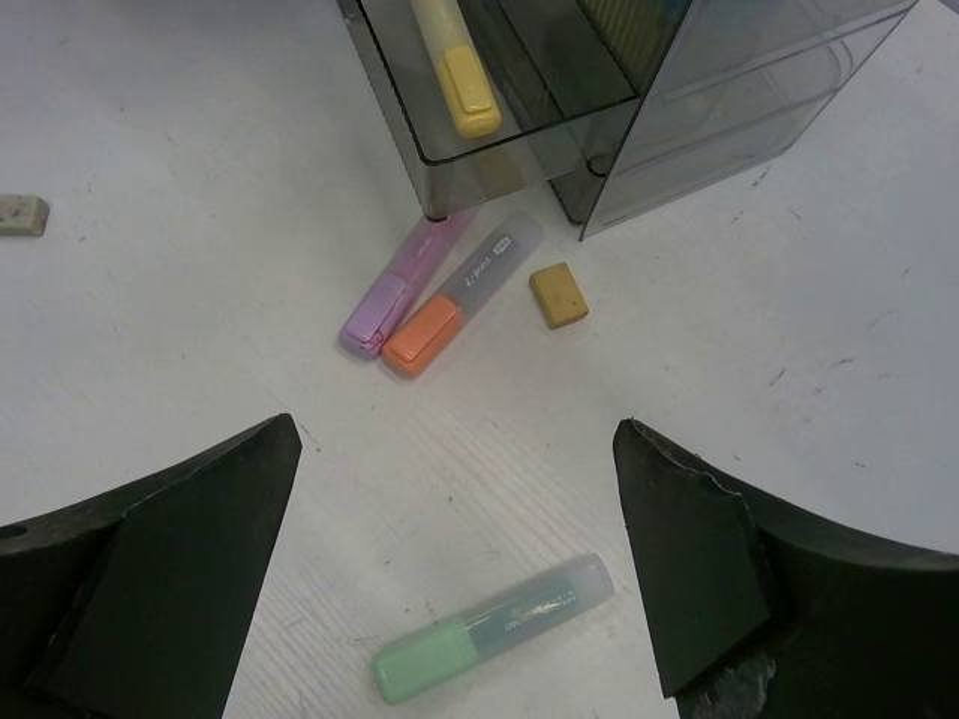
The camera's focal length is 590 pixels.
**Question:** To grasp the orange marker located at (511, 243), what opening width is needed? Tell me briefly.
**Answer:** Around 2.5 centimetres, I'd say.

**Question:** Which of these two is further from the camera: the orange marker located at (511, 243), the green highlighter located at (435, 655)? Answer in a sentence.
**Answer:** That's the orange marker.

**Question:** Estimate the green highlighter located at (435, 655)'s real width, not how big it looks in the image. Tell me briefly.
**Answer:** Something like 2.3 centimetres.

